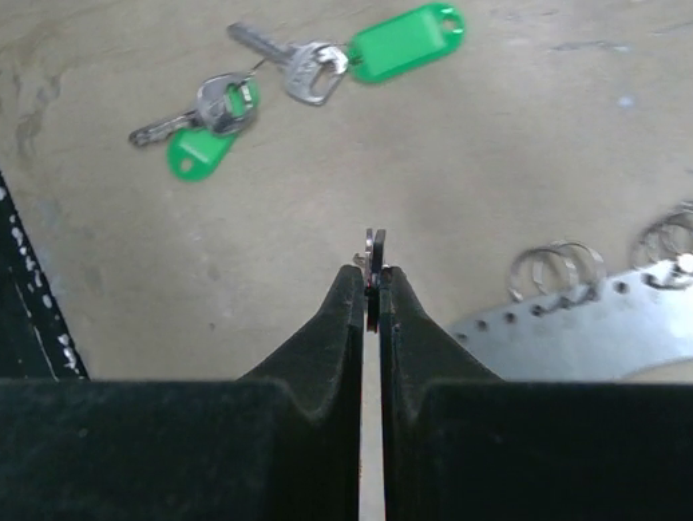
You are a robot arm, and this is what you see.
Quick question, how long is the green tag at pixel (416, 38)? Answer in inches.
It comes to about 1.8 inches.
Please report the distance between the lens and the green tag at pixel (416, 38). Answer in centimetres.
Depth: 22.6 centimetres.
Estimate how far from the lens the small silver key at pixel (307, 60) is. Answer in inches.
Estimated at 9.1 inches.
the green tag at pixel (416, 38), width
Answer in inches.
It's about 0.8 inches across.
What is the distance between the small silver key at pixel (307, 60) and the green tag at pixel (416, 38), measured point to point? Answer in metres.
About 0.044 metres.
